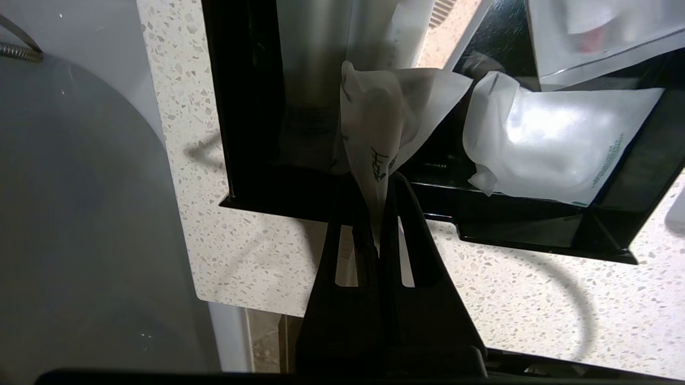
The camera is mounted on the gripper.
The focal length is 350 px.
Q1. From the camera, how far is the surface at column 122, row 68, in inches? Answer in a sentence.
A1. The camera is separated from the surface at column 122, row 68 by 18.1 in.

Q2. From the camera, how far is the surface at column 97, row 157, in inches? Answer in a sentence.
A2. The camera is separated from the surface at column 97, row 157 by 33.4 in.

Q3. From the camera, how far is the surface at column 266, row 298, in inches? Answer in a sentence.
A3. The camera is separated from the surface at column 266, row 298 by 11.6 in.

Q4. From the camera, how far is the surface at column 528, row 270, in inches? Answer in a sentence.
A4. The camera is separated from the surface at column 528, row 270 by 9.5 in.

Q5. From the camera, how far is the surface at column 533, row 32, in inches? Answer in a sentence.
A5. The camera is separated from the surface at column 533, row 32 by 6.1 in.

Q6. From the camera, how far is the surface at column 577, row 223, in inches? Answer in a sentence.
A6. The camera is separated from the surface at column 577, row 223 by 7.3 in.

